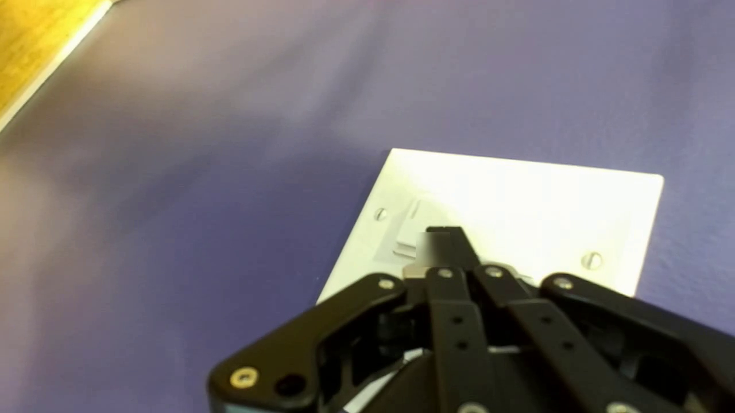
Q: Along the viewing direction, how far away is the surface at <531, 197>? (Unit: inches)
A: 6.9
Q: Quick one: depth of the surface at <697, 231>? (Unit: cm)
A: 14.1
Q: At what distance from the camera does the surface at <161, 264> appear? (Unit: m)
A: 0.291
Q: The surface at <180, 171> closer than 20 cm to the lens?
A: no
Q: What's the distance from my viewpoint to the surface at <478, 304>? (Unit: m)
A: 0.118
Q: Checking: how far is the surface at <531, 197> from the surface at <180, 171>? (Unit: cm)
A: 28.7
